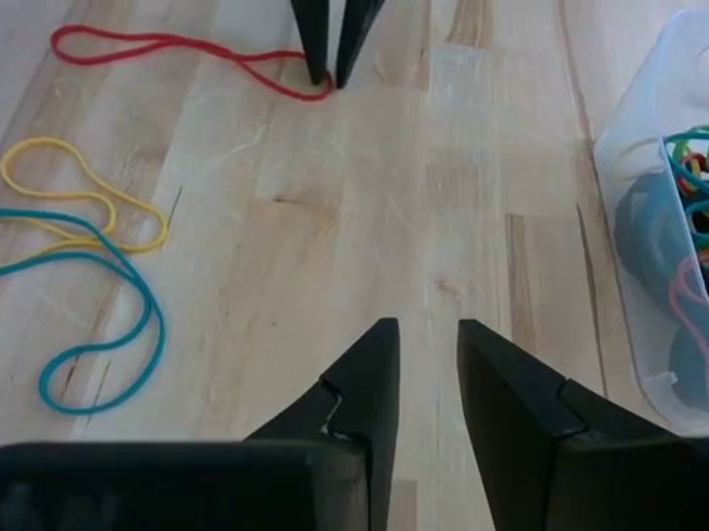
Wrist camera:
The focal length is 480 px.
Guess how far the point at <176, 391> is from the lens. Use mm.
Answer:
Approx. 198 mm.
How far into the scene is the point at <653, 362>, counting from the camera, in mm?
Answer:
Approx. 220 mm.
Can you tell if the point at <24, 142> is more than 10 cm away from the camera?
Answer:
Yes.
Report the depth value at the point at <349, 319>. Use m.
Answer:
Approx. 0.219 m.
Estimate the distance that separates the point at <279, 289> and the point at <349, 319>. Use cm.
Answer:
Approx. 3.4 cm.
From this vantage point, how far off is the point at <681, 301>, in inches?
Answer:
Approx. 7.8 in.
